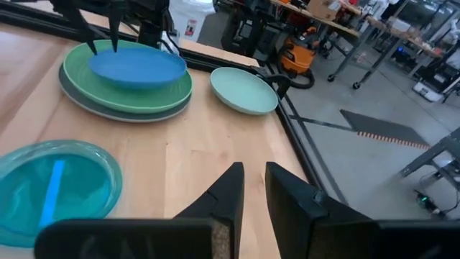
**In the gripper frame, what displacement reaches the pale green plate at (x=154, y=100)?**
17 centimetres left, 5 centimetres down, 37 centimetres forward

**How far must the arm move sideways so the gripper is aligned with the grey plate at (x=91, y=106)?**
25 centimetres left

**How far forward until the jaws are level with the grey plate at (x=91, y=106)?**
29 centimetres

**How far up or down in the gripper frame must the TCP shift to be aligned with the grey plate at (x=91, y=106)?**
5 centimetres down

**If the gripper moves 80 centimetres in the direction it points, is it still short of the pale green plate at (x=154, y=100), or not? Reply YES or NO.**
NO

